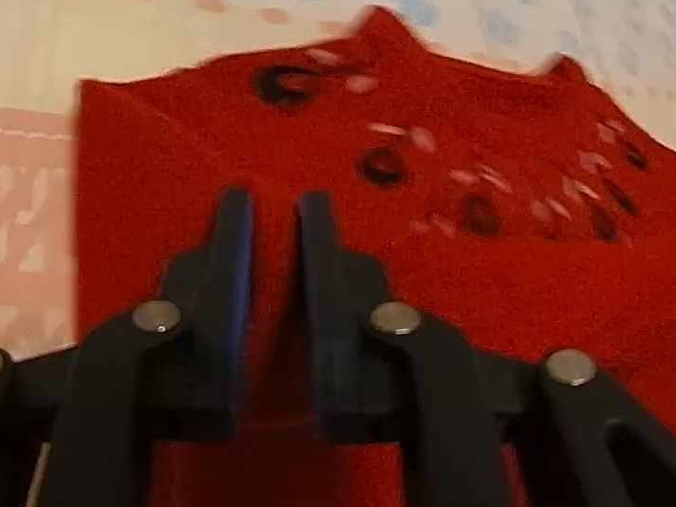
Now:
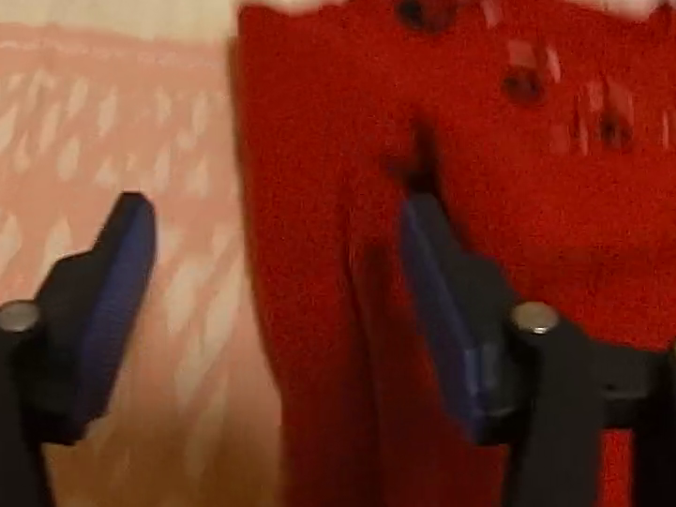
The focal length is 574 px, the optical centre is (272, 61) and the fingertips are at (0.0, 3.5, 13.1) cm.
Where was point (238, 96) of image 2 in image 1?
[77, 173]
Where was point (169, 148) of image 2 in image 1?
[8, 226]
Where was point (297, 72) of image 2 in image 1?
[138, 149]
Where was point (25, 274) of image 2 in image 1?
out of view
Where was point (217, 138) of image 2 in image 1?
[55, 217]
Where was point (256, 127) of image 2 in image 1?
[90, 210]
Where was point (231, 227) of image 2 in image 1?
[61, 312]
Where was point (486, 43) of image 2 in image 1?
[348, 118]
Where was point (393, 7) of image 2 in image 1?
[250, 76]
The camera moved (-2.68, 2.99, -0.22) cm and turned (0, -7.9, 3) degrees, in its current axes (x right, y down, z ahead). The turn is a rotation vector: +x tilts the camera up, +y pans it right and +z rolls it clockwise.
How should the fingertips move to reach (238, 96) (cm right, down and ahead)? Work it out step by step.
In image 1: (77, 173)
Lens distortion: too large to triangulate
Depth ~ 19.9 cm
Right of the camera = (x - centre x) * depth / focal length = (238 - 272) * 19.9 / 574 = -1.2 cm
Down from the camera = (y - centre y) * depth / focal length = (96 - 61) * 19.9 / 574 = 1.2 cm
Offset = (right, down, depth) - fingertips = (-1.2, 1.2, 19.9) - (0.0, 3.5, 13.1) = (-1.2, -2.3, 6.8) cm
Would the fingertips close on that exact spot? no
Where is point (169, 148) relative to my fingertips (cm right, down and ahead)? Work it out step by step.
In image 1: (8, 226)
Lens distortion: too large to triangulate
Depth ~ 18.0 cm
Right of the camera = (x - centre x) * depth / focal length = (169 - 272) * 18.0 / 574 = -3.2 cm
Down from the camera = (y - centre y) * depth / focal length = (148 - 61) * 18.0 / 574 = 2.7 cm
Offset = (right, down, depth) - fingertips = (-3.2, 2.7, 18.0) - (0.0, 3.5, 13.1) = (-3.2, -0.8, 4.9) cm
Would the fingertips close on that exact spot? no
